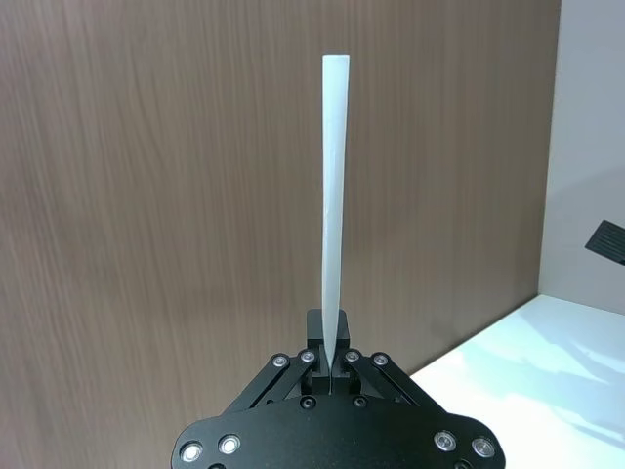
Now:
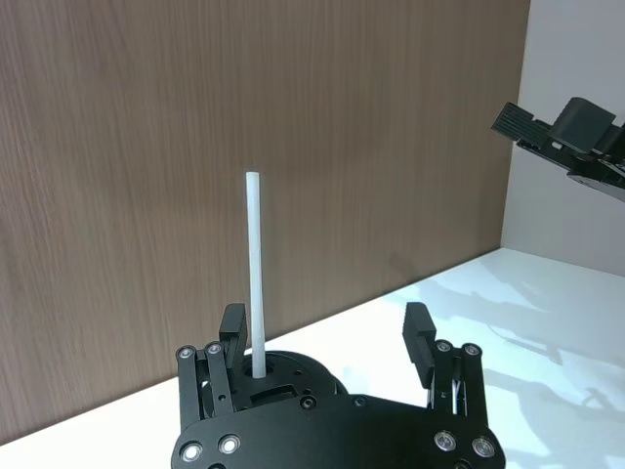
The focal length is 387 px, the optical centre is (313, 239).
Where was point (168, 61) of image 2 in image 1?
[204, 161]
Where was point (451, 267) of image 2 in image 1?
[491, 323]
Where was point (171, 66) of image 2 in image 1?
[208, 167]
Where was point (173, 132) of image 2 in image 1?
[210, 235]
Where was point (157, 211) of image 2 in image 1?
[195, 321]
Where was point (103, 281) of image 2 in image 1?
[138, 406]
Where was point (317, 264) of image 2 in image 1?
[360, 346]
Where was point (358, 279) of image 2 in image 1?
[401, 354]
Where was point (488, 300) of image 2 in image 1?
[541, 368]
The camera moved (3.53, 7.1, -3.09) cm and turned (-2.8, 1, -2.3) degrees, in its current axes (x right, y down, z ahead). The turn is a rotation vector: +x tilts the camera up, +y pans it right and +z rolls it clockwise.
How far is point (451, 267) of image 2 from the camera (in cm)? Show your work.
Match in image 1: (491, 323)
Lens distortion: small
With the camera's turn undone = (491, 323) rotated by (2.8, -1, 2.3) degrees = (478, 310)
Parallax in y = 310 - 267 = 43 px
Pixels from centre = 310 - 239 = 71 px
Depth = (focal length * move down - pixels from centre * move ahead) / parallax = (387 * 7.1 - 71 * (-3.09)) / 43 = (2747.7 - (-219.39)) / 43 = 2967.09 / 43 = 69.0 cm
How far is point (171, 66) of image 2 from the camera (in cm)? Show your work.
Match in image 1: (208, 167)
Lens distortion: small
With the camera's turn undone = (208, 167) rotated by (2.8, -1, 2.3) degrees = (203, 142)
Parallax in y = 142 - 66 = 76 px
Pixels from centre = 142 - 239 = -97 px
Depth = (focal length * move down - pixels from centre * move ahead) / parallax = (387 * 7.1 - (-97) * (-3.09)) / 76 = (2747.7 - 299.73) / 76 = 2447.97 / 76 = 32.2 cm
